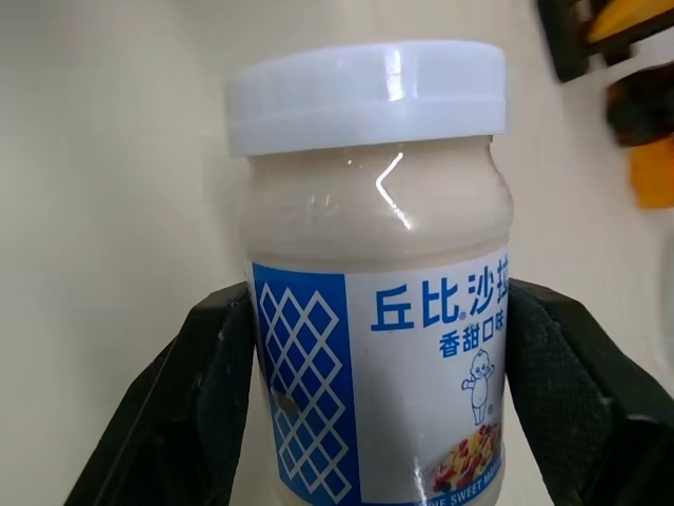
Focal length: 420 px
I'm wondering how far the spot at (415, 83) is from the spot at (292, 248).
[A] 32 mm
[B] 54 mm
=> [A] 32 mm
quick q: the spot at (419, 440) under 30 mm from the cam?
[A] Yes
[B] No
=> [B] No
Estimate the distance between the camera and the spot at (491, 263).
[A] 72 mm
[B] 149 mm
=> [A] 72 mm
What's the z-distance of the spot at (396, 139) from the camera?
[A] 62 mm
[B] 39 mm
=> [A] 62 mm
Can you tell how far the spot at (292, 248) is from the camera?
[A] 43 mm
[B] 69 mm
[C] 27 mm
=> [B] 69 mm
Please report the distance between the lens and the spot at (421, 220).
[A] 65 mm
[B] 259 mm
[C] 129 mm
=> [A] 65 mm
